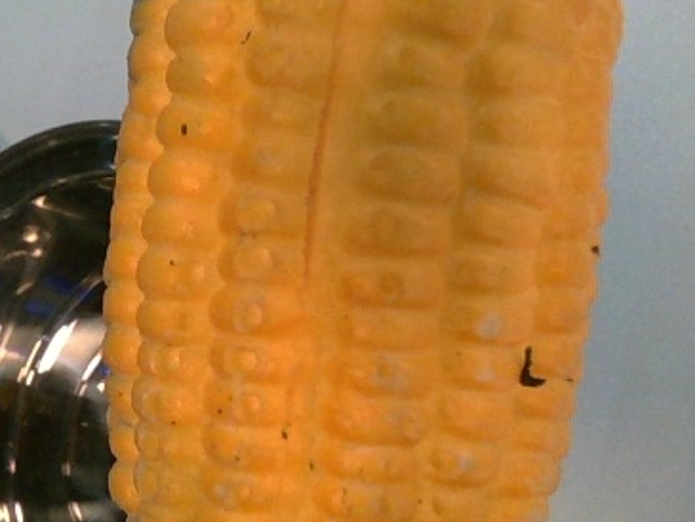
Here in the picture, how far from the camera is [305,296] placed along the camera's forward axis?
2.49 inches

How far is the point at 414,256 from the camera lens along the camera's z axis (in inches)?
2.48

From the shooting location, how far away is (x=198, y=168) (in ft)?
0.214

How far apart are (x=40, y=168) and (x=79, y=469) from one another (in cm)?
14.0

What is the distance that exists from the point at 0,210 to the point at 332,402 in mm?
308

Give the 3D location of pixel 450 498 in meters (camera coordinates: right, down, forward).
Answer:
(0.009, 0.020, 0.064)

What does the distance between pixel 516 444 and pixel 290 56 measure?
0.038m

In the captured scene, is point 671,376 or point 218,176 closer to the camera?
point 218,176

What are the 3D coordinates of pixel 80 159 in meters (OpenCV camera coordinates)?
(-0.116, -0.045, 0.323)

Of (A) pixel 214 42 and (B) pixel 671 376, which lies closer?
(A) pixel 214 42

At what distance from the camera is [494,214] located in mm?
64

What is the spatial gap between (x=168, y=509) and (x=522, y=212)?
39 mm

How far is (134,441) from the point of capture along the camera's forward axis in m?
0.067

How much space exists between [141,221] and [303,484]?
0.089 ft

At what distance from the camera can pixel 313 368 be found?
2.48 inches

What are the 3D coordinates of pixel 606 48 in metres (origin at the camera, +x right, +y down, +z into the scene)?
(0.022, -0.018, 0.071)

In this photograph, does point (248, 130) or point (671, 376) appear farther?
point (671, 376)

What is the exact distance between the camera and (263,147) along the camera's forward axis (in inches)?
2.53

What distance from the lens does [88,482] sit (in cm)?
33.7

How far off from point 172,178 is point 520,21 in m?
0.031

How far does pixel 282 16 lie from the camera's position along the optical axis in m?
0.064
